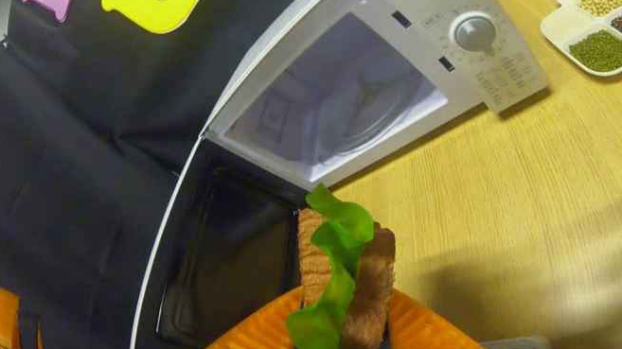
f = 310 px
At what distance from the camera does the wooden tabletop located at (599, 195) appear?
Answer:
Roughly 17.9 centimeters.
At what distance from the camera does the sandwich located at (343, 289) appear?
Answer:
Roughly 10.6 centimeters.
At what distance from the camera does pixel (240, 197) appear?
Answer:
Roughly 40.0 centimeters.
